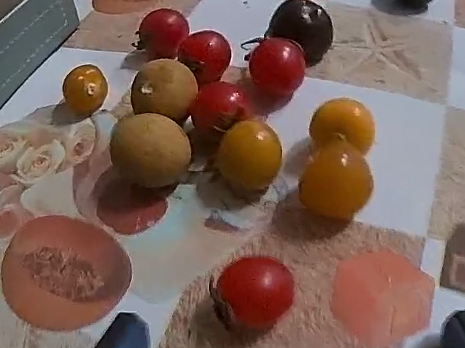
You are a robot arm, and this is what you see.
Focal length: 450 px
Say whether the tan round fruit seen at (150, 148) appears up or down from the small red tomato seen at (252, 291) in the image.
up
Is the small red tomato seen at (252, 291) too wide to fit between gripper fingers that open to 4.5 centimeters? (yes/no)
no
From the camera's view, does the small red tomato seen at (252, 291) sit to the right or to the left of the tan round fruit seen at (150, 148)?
right
